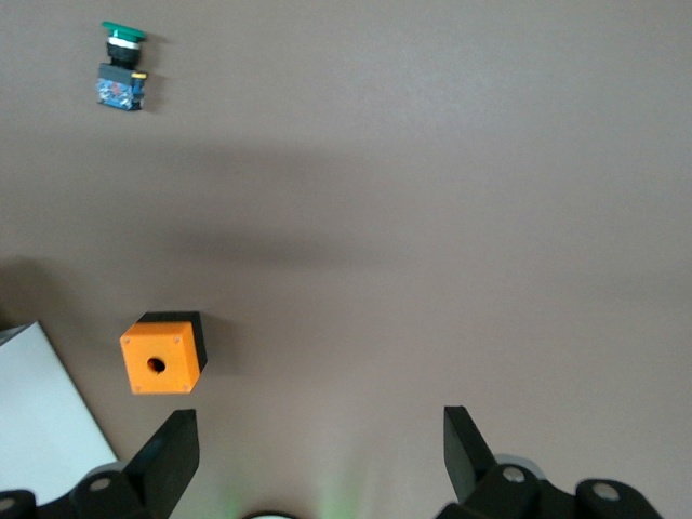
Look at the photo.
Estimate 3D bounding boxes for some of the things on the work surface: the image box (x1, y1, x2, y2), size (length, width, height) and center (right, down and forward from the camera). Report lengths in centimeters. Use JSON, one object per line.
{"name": "orange black box", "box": [120, 311, 207, 395], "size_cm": [8.3, 7.9, 6.2], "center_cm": [-21.7, 11.0, 51.5]}

